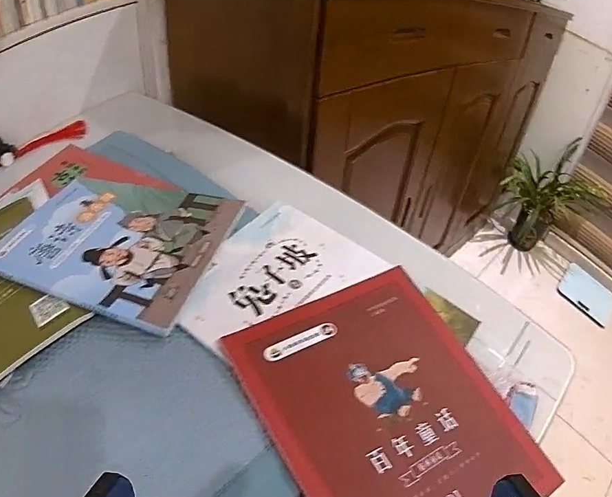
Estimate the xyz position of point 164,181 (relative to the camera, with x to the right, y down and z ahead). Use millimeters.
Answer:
(-146, -76, 427)

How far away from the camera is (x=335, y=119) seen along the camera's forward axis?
0.580 metres

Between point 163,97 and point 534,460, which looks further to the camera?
point 163,97

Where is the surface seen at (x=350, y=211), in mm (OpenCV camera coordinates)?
(45, -39, 437)

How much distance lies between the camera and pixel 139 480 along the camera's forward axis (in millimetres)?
238

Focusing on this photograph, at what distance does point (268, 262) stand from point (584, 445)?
1313 millimetres

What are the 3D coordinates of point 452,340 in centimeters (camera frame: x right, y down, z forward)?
(12.2, 7.2, 33.1)

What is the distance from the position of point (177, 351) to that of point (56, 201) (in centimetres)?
22.1

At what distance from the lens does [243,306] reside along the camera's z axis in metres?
0.335

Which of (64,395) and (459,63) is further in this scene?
(459,63)

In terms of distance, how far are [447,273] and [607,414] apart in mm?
1302

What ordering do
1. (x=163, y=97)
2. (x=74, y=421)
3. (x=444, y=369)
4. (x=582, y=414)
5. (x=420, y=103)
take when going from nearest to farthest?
(x=74, y=421) → (x=444, y=369) → (x=163, y=97) → (x=420, y=103) → (x=582, y=414)

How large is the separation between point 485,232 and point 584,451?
0.939 meters

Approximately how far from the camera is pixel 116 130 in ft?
1.689

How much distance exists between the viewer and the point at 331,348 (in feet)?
1.030

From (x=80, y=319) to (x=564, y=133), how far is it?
1681 millimetres

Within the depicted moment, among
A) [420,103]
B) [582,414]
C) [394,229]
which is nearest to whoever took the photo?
[394,229]

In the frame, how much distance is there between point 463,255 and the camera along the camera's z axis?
155.0cm

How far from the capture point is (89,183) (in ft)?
1.355

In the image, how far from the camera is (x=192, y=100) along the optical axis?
28.50 inches

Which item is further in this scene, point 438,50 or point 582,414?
point 582,414

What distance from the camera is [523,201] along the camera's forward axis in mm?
1578
